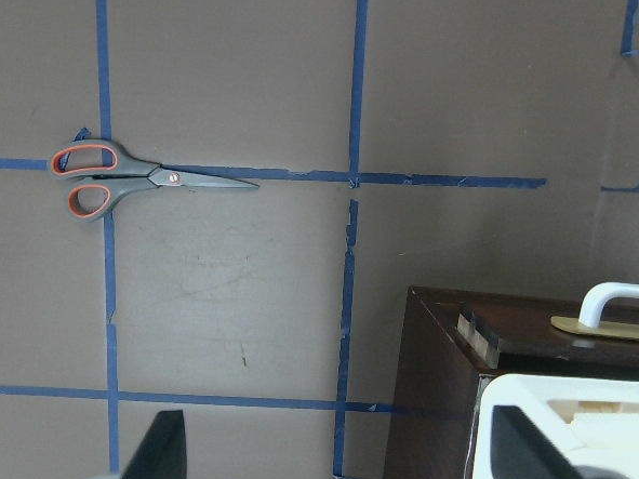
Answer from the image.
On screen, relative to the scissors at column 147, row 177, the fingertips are lower.
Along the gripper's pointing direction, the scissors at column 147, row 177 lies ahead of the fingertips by 33.7 centimeters.
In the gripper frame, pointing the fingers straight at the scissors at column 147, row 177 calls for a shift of 15.7 centimeters to the left and 8.5 centimeters up.
